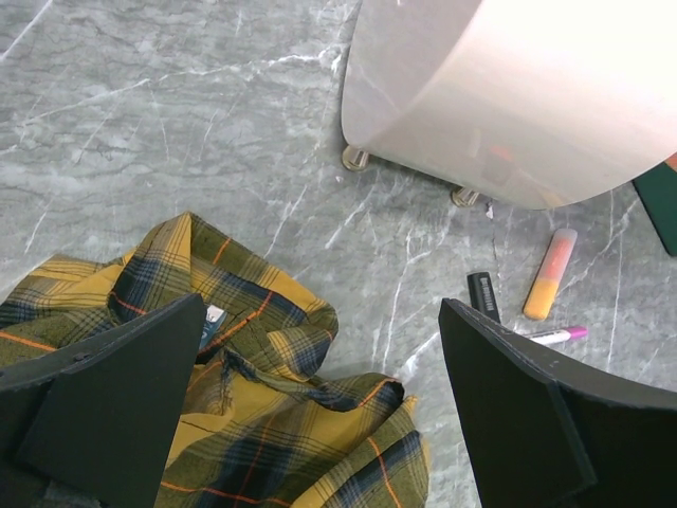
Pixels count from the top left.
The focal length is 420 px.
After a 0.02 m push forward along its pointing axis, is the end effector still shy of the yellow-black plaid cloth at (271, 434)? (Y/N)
N.

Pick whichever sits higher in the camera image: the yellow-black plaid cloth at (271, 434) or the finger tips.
The finger tips.

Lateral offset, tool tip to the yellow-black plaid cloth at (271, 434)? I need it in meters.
0.042 m left.

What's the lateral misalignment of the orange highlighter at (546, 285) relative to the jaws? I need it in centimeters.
22.5 cm right.

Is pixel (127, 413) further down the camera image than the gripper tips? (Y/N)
Y.

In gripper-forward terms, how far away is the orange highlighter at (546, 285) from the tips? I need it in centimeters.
About 17.6 cm.

